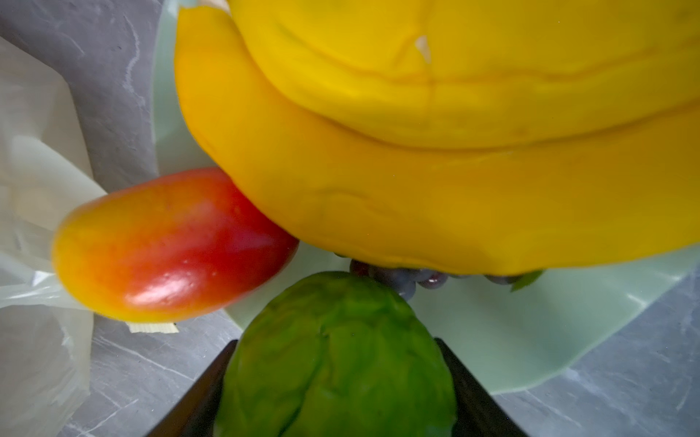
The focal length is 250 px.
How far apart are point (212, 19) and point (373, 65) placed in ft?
0.155

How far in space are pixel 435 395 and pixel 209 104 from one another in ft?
0.299

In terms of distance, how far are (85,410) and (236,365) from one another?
11.01 inches

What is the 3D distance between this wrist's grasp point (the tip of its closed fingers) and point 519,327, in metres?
0.090

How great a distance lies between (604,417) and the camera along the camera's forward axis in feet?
0.608

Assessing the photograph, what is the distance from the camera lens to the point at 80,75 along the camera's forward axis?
6.40 inches

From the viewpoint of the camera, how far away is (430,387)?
0.064m

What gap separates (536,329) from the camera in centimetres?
11.8

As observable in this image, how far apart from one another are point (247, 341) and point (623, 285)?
0.156 metres

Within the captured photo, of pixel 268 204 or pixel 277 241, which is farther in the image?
pixel 277 241

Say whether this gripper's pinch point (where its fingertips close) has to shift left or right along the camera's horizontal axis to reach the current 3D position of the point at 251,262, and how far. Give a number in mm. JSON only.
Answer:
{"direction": "left", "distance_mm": 32}

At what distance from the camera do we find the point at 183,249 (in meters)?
0.075

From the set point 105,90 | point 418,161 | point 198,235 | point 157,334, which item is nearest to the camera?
point 418,161

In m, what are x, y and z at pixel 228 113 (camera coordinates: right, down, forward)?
(-0.029, -0.023, 0.062)

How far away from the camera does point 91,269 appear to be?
0.235ft

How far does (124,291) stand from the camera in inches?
2.88

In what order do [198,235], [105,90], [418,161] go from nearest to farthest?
[418,161] → [198,235] → [105,90]

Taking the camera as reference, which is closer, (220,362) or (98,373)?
(220,362)

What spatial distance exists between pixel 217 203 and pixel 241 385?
50 millimetres

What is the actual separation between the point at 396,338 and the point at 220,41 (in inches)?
3.40

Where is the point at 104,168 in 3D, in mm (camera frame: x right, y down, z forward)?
(-169, -30, 174)

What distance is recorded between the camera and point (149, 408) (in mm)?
214

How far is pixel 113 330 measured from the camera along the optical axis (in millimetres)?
200

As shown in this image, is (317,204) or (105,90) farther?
(105,90)

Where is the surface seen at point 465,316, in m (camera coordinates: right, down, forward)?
(0.066, 0.052, 0.133)

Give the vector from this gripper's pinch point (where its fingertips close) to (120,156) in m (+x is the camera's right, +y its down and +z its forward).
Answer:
(-0.156, -0.088, 0.076)

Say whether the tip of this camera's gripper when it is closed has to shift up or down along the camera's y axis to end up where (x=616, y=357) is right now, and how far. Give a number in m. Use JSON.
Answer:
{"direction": "down", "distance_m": 0.045}
